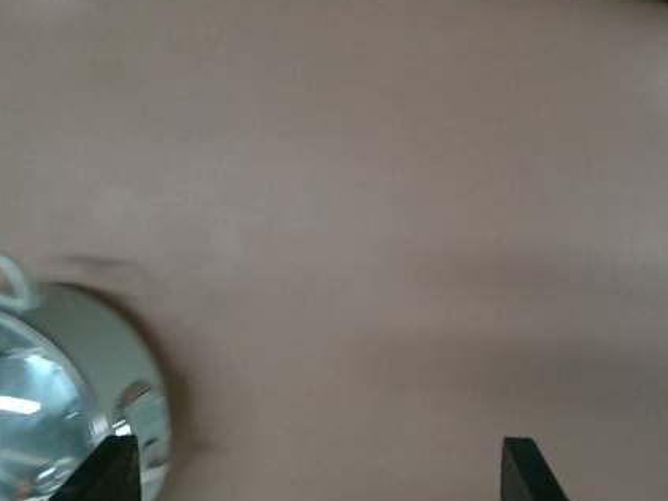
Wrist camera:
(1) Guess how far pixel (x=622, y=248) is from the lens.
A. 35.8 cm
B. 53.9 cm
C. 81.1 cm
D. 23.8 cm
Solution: B. 53.9 cm
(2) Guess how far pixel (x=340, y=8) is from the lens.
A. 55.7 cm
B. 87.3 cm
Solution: A. 55.7 cm
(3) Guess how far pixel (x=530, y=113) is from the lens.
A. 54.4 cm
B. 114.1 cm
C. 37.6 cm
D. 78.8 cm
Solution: A. 54.4 cm
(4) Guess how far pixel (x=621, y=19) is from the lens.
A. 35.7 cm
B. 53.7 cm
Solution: B. 53.7 cm
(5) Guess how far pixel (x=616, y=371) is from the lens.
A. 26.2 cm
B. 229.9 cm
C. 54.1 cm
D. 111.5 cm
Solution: C. 54.1 cm
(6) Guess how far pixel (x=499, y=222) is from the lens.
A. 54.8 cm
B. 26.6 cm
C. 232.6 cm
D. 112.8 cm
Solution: A. 54.8 cm
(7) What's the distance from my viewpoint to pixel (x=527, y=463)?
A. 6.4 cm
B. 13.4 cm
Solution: B. 13.4 cm
